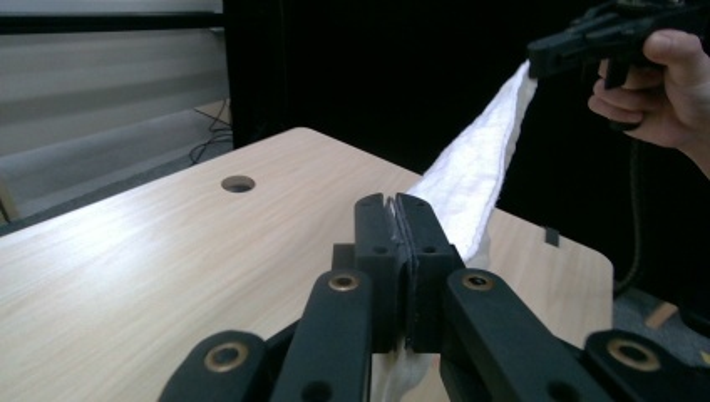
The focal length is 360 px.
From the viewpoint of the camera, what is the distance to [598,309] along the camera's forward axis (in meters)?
0.440

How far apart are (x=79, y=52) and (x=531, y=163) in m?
1.567

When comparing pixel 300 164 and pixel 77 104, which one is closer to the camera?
pixel 300 164

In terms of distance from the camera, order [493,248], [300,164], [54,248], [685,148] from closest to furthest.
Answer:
[685,148] < [54,248] < [493,248] < [300,164]

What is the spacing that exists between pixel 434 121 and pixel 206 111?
148.7cm

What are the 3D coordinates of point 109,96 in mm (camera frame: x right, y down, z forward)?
(-940, -402, 1379)

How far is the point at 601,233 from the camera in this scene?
117.9cm

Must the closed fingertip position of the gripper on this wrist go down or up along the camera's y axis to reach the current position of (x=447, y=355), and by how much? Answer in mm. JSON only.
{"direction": "down", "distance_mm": 26}

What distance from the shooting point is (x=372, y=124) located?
1.323 metres

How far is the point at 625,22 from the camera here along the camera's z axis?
0.274 metres

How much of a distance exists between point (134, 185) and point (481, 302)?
1.873 metres

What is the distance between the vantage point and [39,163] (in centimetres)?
151.4

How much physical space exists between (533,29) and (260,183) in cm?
89.1

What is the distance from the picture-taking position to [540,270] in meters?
0.486

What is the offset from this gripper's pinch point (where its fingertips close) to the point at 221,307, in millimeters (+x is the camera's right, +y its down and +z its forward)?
(-143, 99, 249)

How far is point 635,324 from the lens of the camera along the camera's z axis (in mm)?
1381

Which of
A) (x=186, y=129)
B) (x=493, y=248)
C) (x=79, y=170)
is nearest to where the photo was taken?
(x=493, y=248)

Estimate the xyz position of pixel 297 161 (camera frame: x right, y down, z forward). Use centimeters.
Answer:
(-10.1, -6.9, 63.1)

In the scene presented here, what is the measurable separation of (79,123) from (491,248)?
150.5cm

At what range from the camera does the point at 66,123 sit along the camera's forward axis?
1292 mm

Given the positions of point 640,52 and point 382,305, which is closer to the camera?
point 382,305

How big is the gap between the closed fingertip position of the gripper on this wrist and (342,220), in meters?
0.401

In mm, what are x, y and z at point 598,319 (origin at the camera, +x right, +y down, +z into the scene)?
(288, 139, 426)

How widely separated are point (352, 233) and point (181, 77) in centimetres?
148.3

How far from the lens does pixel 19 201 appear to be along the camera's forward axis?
4.480ft

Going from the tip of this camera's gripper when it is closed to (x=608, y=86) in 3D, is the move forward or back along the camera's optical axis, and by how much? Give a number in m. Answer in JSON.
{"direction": "forward", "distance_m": 0.178}

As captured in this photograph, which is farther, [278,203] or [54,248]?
[278,203]
